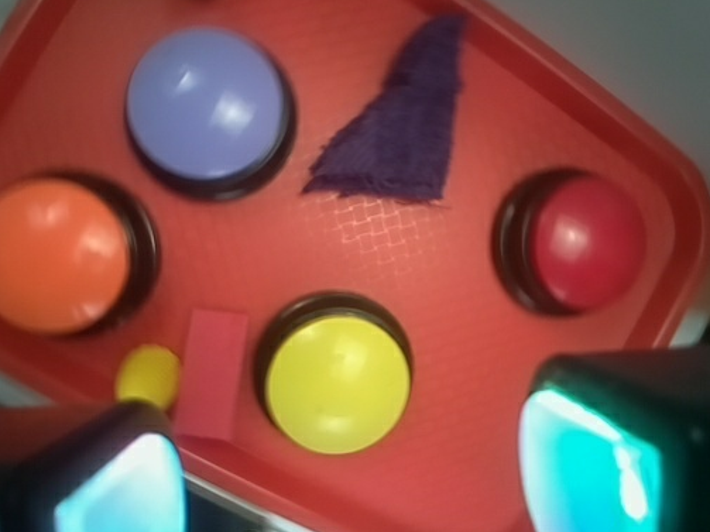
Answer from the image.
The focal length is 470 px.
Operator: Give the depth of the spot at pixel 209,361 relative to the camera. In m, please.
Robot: 0.252 m.
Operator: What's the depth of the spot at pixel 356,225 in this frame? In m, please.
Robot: 0.274 m.
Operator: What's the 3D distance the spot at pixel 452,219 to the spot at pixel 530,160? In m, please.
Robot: 0.063 m.
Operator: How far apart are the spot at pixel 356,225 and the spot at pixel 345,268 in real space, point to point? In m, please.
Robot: 0.027 m.
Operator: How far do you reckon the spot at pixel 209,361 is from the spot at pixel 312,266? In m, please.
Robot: 0.078 m.
